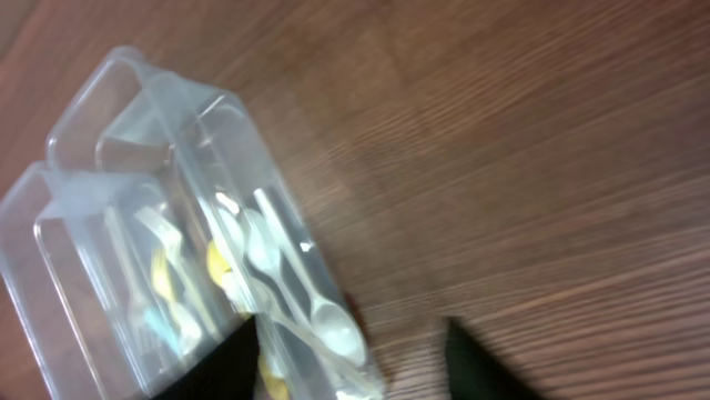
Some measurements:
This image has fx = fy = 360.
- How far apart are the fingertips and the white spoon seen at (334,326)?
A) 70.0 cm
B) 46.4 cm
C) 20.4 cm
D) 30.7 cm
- C
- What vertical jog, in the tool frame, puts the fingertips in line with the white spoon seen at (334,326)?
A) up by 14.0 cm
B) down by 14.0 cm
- B
